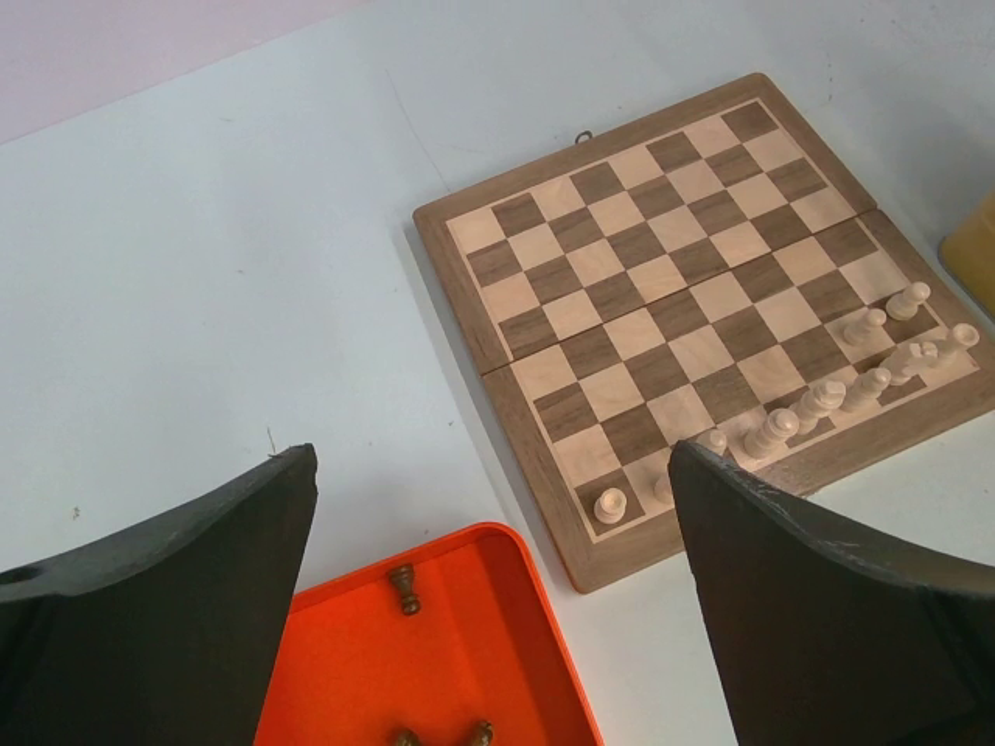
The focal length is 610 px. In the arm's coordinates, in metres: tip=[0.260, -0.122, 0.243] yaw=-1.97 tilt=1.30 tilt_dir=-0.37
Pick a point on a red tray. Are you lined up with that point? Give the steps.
Red tray: pixel (364, 672)
Spot straight below the gripper: (544, 564)
Error right in the image ≈ -0.105 m
Error up in the image ≈ -0.058 m
Image right, in the arm's axes = (cos(yaw), sin(yaw)) = (cos(-1.97), sin(-1.97)) = (-0.389, -0.921)
Image up, in the arm's axes = (-sin(yaw), cos(yaw)) = (0.921, -0.389)
Move = error right · image right + error up · image up = -0.105 · (-0.389, -0.921) + (-0.058) · (0.921, -0.389) = (-0.013, 0.119) m
Target = tip + move = (0.260, -0.122) + (-0.013, 0.119) = (0.247, -0.003) m
Length of the move = √((-0.013)² + 0.119²) = 0.120 m
Lined up (within 0.02 m)? 0.120 ≥ 0.02, so no
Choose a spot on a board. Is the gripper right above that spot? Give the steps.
Board: pixel (655, 283)
Spot straight below the gripper: (544, 564)
Error right in the image ≈ 0.079 m
Error up in the image ≈ 0.170 m
Image right, in the arm's axes = (cos(yaw), sin(yaw)) = (cos(-1.97), sin(-1.97)) = (-0.389, -0.921)
Image up, in the arm's axes = (-sin(yaw), cos(yaw)) = (0.921, -0.389)
Move = error right · image right + error up · image up = 0.079 · (-0.389, -0.921) + 0.170 · (0.921, -0.389) = (0.126, -0.139) m
Target = tip + move = (0.260, -0.122) + (0.126, -0.139) = (0.386, -0.261) m
Length of the move = √(0.126² + (-0.139)²) = 0.188 m
Lined up (within 0.02 m)? 0.188 ≥ 0.02, so no
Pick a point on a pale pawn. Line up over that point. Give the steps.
Pale pawn: pixel (904, 303)
Spot straight below the gripper: (544, 564)
Error right in the image ≈ 0.220 m
Error up in the image ≈ 0.138 m
Image right, in the arm's axes = (cos(yaw), sin(yaw)) = (cos(-1.97), sin(-1.97)) = (-0.389, -0.921)
Image up, in the arm's axes = (-sin(yaw), cos(yaw)) = (0.921, -0.389)
Move = error right · image right + error up · image up = 0.220 · (-0.389, -0.921) + 0.138 · (0.921, -0.389) = (0.042, -0.256) m
Target = tip + move = (0.260, -0.122) + (0.042, -0.256) = (0.302, -0.378) m
Length of the move = √(0.042² + (-0.256)²) = 0.259 m
Lined up before moving (within 0.02 m)? 0.259 ≥ 0.02, so no
